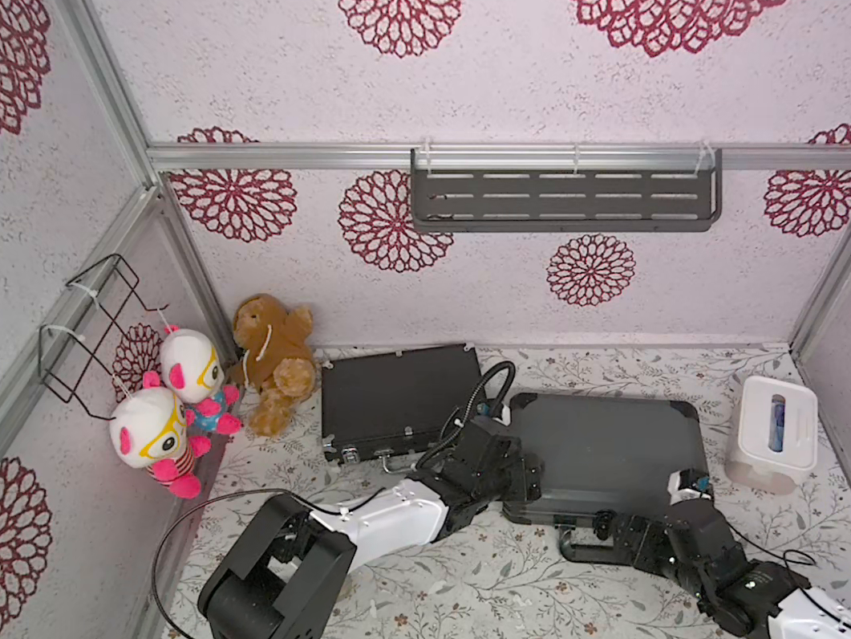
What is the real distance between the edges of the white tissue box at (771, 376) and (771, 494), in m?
0.21
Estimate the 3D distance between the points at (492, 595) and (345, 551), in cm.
46.6
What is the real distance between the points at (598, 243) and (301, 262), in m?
0.56
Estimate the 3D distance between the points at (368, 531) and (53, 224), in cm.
60.9
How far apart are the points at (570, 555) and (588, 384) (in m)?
0.38
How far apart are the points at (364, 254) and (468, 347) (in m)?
0.26
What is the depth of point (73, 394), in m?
0.74
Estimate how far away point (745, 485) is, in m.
1.01
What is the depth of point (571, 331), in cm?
126.7
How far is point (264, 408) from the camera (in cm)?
105.4
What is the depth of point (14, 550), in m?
0.71
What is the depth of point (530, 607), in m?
0.90
